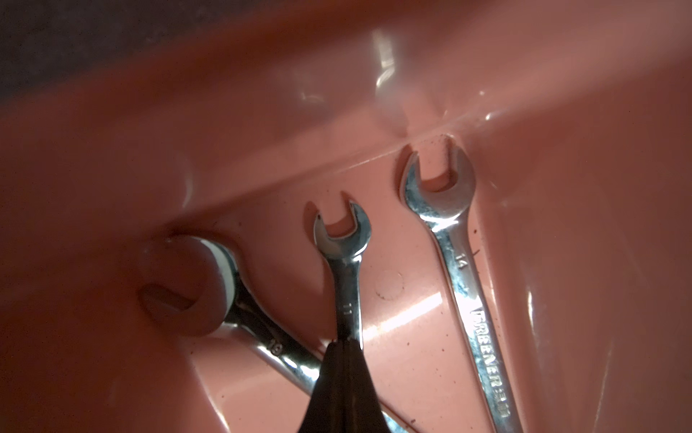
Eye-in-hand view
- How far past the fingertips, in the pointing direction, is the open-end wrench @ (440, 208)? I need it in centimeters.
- Roughly 2.4 centimeters ahead of the tips.
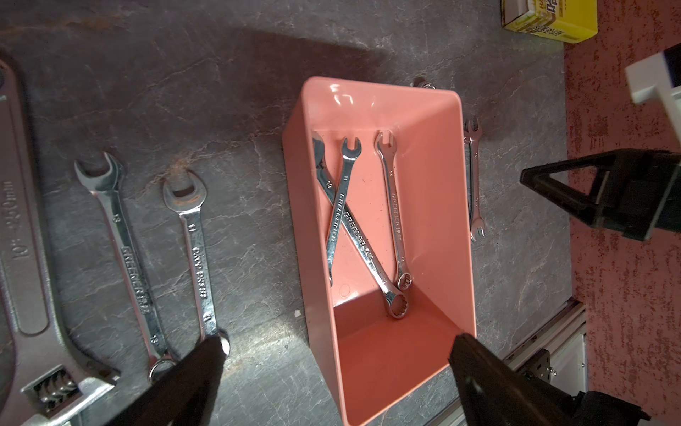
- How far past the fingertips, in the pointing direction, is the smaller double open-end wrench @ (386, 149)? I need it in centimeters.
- Roughly 21.5 centimeters ahead of the tips.
